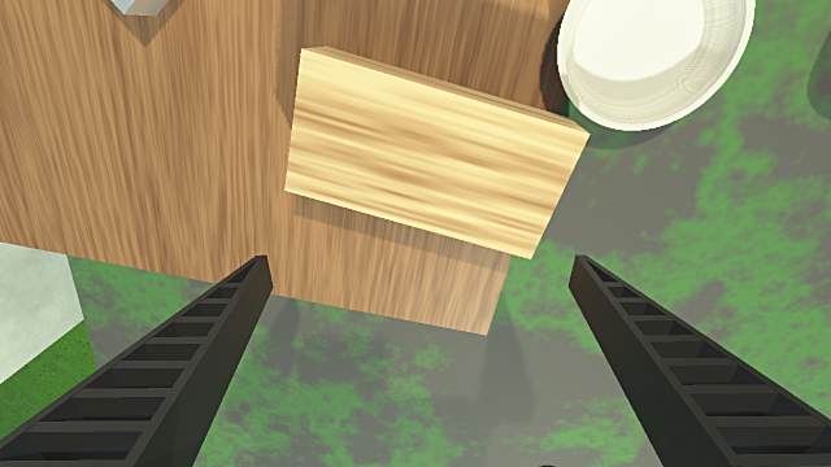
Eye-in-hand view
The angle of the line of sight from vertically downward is 27°.
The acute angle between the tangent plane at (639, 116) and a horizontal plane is 64°.
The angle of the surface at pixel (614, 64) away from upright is 90°.
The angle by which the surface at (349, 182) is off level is 0°.
